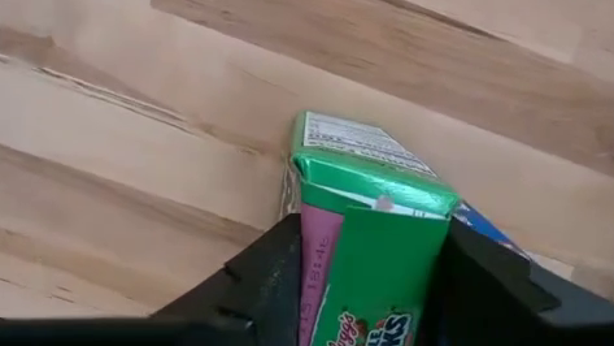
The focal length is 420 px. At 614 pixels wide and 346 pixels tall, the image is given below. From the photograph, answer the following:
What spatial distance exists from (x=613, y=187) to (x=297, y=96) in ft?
0.59

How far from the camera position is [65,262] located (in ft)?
0.77

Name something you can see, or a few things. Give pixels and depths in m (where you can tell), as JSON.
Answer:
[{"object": "blue box", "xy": [497, 234]}, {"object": "green box", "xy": [380, 200], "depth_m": 0.089}]

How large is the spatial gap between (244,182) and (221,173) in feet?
0.04

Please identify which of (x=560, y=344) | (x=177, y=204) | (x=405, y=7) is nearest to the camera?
(x=560, y=344)

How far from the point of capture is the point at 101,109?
0.21 metres

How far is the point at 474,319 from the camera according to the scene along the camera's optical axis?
0.08 m

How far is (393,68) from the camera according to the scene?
0.21 metres

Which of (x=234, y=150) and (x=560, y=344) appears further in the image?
(x=234, y=150)

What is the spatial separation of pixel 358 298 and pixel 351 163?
0.097ft

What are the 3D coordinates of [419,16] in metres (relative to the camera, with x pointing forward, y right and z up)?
(0.200, 0.055, 0.076)

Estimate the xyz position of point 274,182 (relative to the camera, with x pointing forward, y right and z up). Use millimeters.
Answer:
(223, -16, -5)

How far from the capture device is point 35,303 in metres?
0.24

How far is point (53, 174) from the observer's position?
22.3 centimetres

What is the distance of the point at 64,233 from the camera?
231 millimetres

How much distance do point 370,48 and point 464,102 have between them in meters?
0.06

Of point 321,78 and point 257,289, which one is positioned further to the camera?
point 321,78

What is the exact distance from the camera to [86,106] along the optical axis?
8.42 inches
